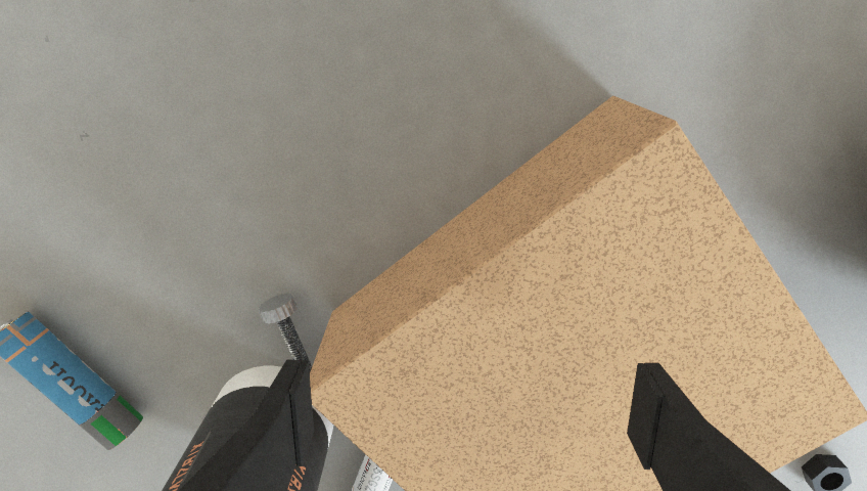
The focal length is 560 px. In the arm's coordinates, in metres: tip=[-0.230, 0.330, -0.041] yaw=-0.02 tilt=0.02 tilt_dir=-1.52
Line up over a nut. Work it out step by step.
Nut: at (826, 473)
Spot straight below the gripper: (467, 352)
Gap right in the image ≈ 0.167 m
Gap up in the image ≈ -0.093 m
Image right, in the arm's axes = (cos(yaw), sin(yaw)) = (cos(-0.02), sin(-0.02)) = (1.000, -0.020)
Image up, in the arm's axes = (-sin(yaw), cos(yaw)) = (0.020, 1.000)
Move = gap right * image right + gap up * image up = 0.167 * (1.000, -0.020) + (-0.093) * (0.020, 1.000) = (0.165, -0.096) m
New position = tip + move = (-0.230, 0.330) + (0.165, -0.096) = (-0.065, 0.234) m
Length of the move = sqrt(0.165^2 + (-0.096)^2) = 0.191 m
Already lined up (within 0.02 m)? 0.191 >= 0.02, so no
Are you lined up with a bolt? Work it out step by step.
Bolt: at (280, 314)
Spot straight below the gripper: (467, 352)
Gap right in the image ≈ -0.070 m
Gap up in the image ≈ -0.011 m (measured in the arm's xy plane; from this camera angle, the point appears above the landing spot)
Image right, in the arm's axes = (cos(yaw), sin(yaw)) = (cos(-0.02), sin(-0.02)) = (1.000, -0.020)
Image up, in the arm's axes = (-sin(yaw), cos(yaw)) = (0.020, 1.000)
Move = gap right * image right + gap up * image up = -0.070 * (1.000, -0.020) + (-0.011) * (0.020, 1.000) = (-0.070, -0.010) m
New position = tip + move = (-0.230, 0.330) + (-0.070, -0.010) = (-0.300, 0.320) m
Length of the move = sqrt((-0.070)^2 + (-0.010)^2) = 0.071 m
Lined up (within 0.02 m)? 0.071 >= 0.02, so no
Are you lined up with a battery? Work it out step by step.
Battery: at (66, 381)
Spot straight below the gripper: (467, 352)
Gap right in the image ≈ -0.159 m
Gap up in the image ≈ -0.042 m
Image right, in the arm's axes = (cos(yaw), sin(yaw)) = (cos(-0.02), sin(-0.02)) = (1.000, -0.020)
Image up, in the arm's axes = (-sin(yaw), cos(yaw)) = (0.020, 1.000)
Move = gap right * image right + gap up * image up = -0.159 * (1.000, -0.020) + (-0.042) * (0.020, 1.000) = (-0.160, -0.039) m
New position = tip + move = (-0.230, 0.330) + (-0.160, -0.039) = (-0.390, 0.291) m
Length of the move = sqrt((-0.160)^2 + (-0.039)^2) = 0.165 m
Lined up (within 0.02 m)? 0.165 >= 0.02, so no
